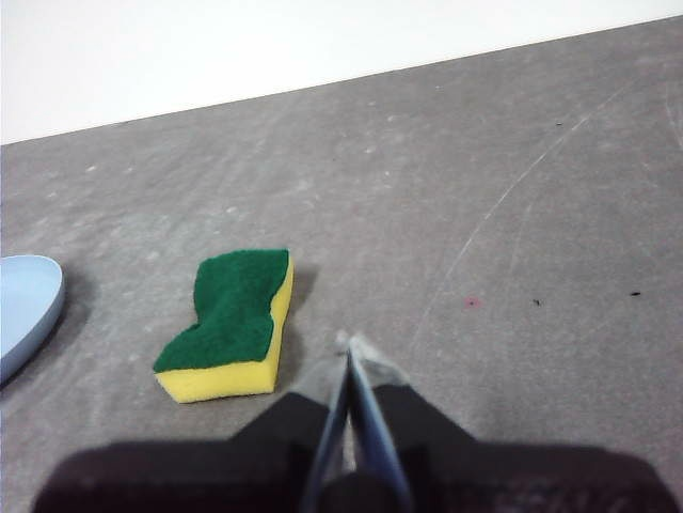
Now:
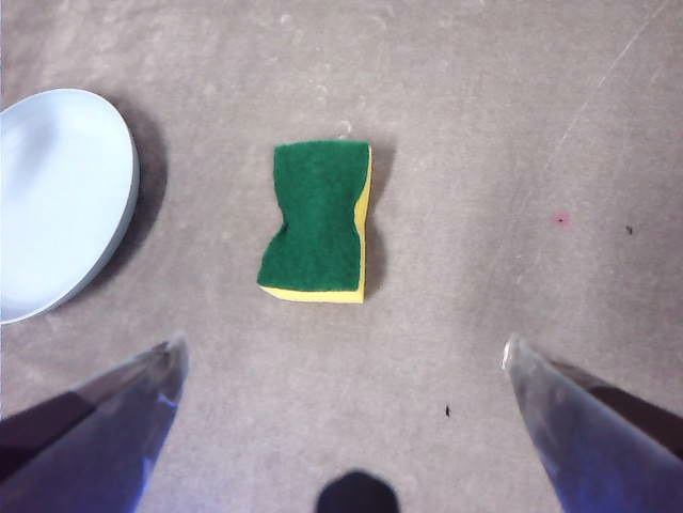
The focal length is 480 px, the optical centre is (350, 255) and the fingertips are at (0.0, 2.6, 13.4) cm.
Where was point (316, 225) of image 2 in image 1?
[229, 307]
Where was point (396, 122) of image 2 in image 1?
[319, 256]
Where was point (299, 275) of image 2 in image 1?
[202, 351]
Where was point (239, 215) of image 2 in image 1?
[152, 339]
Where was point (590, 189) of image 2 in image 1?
[494, 279]
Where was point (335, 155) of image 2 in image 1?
[257, 258]
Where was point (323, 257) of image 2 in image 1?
[232, 331]
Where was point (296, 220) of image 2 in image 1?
[209, 314]
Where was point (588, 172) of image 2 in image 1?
[489, 268]
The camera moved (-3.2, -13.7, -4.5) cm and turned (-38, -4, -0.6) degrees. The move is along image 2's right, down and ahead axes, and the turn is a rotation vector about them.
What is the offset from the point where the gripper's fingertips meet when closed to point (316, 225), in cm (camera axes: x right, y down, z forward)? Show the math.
Same point in image 1: (229, 307)
Lens distortion: small
With the camera's turn undone = (229, 307) rotated by (38, 4, 0.6) degrees = (249, -42)
Parallax in y = -42 - 225 = -267 px
Pixels from centre = -42 - 255 = -297 px
Depth = (focal length * move down - pixels from centre * move ahead) / parallax = (480 * (-13.7) - (-297) * (-4.5)) / (-267) = (-6576 - 1336.5) / (-267) = -7912.5 / (-267) = 29.6 cm
Right of the camera = (x - centre x) * depth / focal length = (316 - 350) * 29.6 / 480 = -2.1 cm
Down from the camera = (y - centre y) * depth / focal length = (225 - 255) * 29.6 / 480 = -1.9 cm
Offset = (right, down, depth) - fingertips = (-2.1, -1.9, 29.6) - (0.0, 2.6, 13.4) = (-2.1, -4.5, 16.2) cm
Would the fingertips close on that exact spot? no
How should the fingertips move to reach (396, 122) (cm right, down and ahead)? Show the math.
Same point in image 1: (319, 256)
Lens distortion: small
With the camera's turn undone = (319, 256) rotated by (38, 4, 0.6) degrees = (352, -118)
Parallax in y = -118 - 122 = -240 px
Pixels from centre = -118 - 255 = -373 px
Depth = (focal length * move down - pixels from centre * move ahead) / parallax = (480 * (-13.7) - (-373) * (-4.5)) / (-240) = (-6576 - 1678.5) / (-240) = -8254.5 / (-240) = 34.4 cm
Right of the camera = (x - centre x) * depth / focal length = (396 - 350) * 34.4 / 480 = 3.3 cm
Down from the camera = (y - centre y) * depth / focal length = (122 - 255) * 34.4 / 480 = -9.5 cm
Offset = (right, down, depth) - fingertips = (3.3, -9.5, 34.4) - (0.0, 2.6, 13.4) = (3.3, -12.1, 21.0) cm
Would the fingertips close on that exact spot? no
